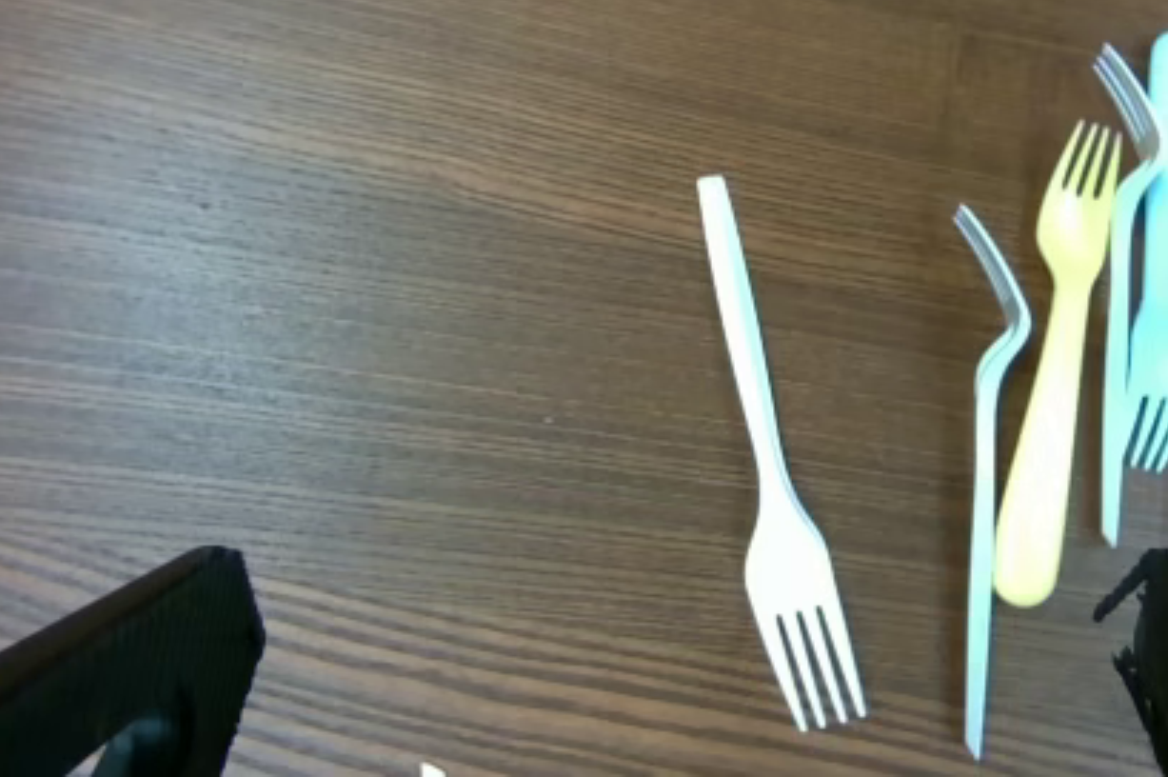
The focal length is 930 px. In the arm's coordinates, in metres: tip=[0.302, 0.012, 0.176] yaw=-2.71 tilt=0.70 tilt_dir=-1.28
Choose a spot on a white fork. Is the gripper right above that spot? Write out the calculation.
White fork: pixel (792, 587)
Spot straight below the gripper: (619, 523)
Gap right in the image ≈ 0.052 m
Gap up in the image ≈ -0.018 m
Image right, in the arm's axes = (cos(yaw), sin(yaw)) = (cos(-2.71), sin(-2.71)) = (-0.908, -0.418)
Image up, in the arm's axes = (-sin(yaw), cos(yaw)) = (0.418, -0.908)
Move = gap right * image right + gap up * image up = 0.052 * (-0.908, -0.418) + (-0.018) * (0.418, -0.908) = (-0.055, -0.005) m
Target = tip + move = (0.302, 0.012) + (-0.055, -0.005) = (0.247, 0.007) m
Distance to move = sqrt((-0.055)^2 + (-0.005)^2) = 0.055 m
Lined up (within 0.02 m)? 0.055 >= 0.02, so no
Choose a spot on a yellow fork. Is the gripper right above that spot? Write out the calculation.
Yellow fork: pixel (1083, 187)
Spot straight below the gripper: (619, 523)
Gap right in the image ≈ 0.157 m
Gap up in the image ≈ 0.114 m
Image right, in the arm's axes = (cos(yaw), sin(yaw)) = (cos(-2.71), sin(-2.71)) = (-0.908, -0.418)
Image up, in the arm's axes = (-sin(yaw), cos(yaw)) = (0.418, -0.908)
Move = gap right * image right + gap up * image up = 0.157 * (-0.908, -0.418) + 0.114 * (0.418, -0.908) = (-0.095, -0.169) m
Target = tip + move = (0.302, 0.012) + (-0.095, -0.169) = (0.207, -0.157) m
Distance to move = sqrt((-0.095)^2 + (-0.169)^2) = 0.194 m
Lined up (within 0.02 m)? 0.194 >= 0.02, so no
